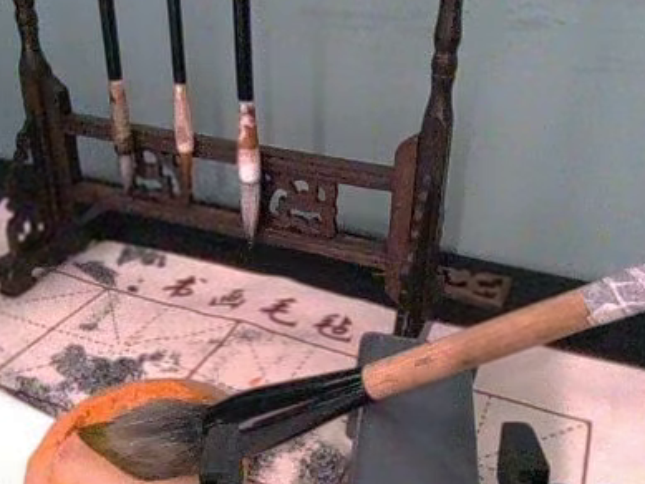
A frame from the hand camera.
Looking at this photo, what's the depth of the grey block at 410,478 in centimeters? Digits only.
22.2
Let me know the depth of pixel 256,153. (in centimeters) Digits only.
34.7
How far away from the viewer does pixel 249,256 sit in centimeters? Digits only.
45.9
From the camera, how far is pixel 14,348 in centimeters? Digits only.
37.2
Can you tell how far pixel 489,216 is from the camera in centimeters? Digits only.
45.6
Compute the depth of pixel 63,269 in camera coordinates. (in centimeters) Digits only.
44.5
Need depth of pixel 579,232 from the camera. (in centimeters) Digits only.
43.5
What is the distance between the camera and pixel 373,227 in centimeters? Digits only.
49.8
